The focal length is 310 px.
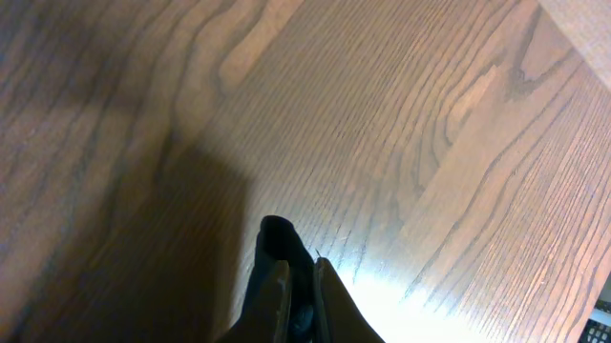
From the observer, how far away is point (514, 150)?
1.000 feet

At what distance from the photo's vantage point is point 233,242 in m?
0.224

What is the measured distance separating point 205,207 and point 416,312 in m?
0.204

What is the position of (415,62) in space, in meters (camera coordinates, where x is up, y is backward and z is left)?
(0.094, -0.268, -0.098)

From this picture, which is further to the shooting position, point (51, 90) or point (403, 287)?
point (403, 287)

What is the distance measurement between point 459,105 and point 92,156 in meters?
0.297

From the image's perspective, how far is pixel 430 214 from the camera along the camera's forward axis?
0.904 feet

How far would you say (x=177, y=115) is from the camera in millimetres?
211

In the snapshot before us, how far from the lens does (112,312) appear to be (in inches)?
7.90

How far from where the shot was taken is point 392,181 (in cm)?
26.3

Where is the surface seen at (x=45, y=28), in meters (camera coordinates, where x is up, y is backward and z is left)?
(0.087, -0.188, 0.157)

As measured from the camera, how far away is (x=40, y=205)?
0.188m

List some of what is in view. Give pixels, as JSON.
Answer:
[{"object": "cuff", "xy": [278, 237]}]

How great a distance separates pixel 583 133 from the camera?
1.100 feet

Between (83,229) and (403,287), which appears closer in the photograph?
(83,229)

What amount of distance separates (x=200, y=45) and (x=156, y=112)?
56mm

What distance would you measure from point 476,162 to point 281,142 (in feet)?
0.623

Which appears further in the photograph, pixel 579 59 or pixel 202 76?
pixel 579 59
